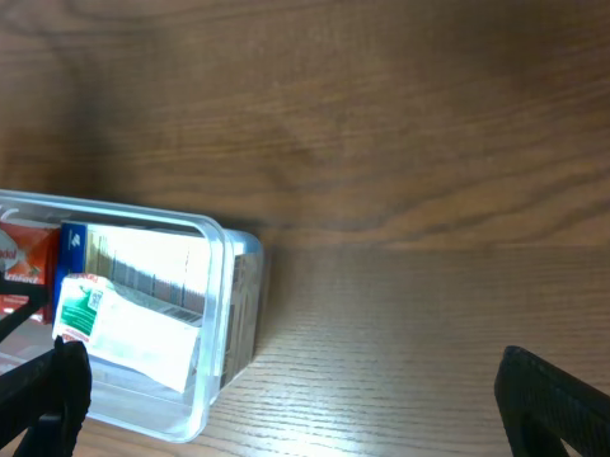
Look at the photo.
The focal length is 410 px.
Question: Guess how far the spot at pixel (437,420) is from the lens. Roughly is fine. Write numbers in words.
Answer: Eleven inches.

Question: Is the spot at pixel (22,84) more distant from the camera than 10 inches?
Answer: Yes.

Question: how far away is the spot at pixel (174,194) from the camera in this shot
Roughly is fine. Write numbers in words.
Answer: Fourteen inches.

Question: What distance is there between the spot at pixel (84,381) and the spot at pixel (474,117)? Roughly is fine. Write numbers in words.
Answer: Eleven inches.

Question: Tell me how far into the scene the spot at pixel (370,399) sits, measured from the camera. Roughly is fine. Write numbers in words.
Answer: Twelve inches.

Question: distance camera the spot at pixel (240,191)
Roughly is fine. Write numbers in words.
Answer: Thirteen inches.

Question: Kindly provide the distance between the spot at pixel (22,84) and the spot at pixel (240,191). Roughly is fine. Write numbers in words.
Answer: Ten inches.

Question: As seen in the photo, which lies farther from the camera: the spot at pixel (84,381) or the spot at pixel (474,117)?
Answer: The spot at pixel (474,117).

